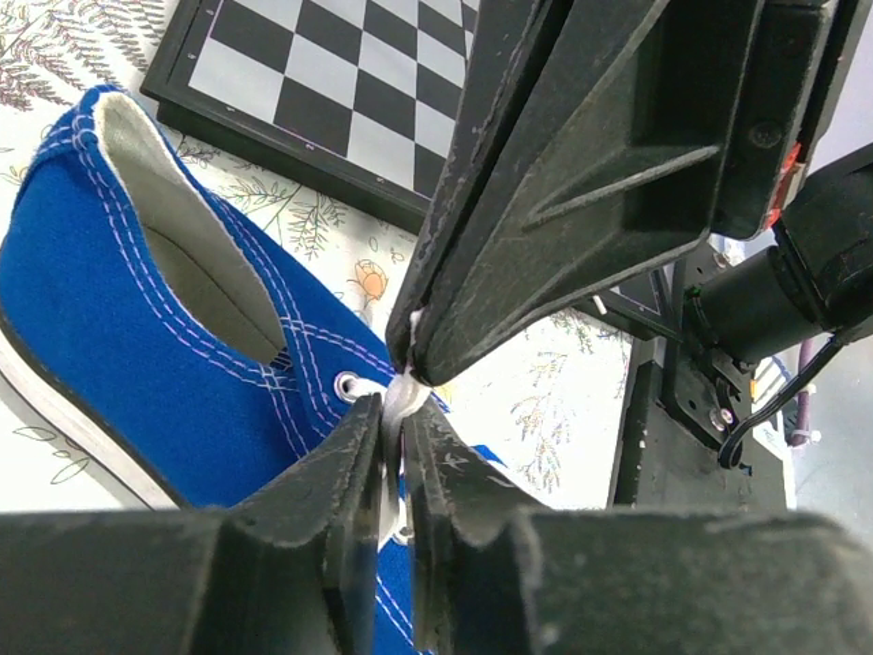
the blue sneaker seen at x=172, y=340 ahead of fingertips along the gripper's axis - 0.3 inches
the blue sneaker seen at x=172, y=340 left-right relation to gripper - left
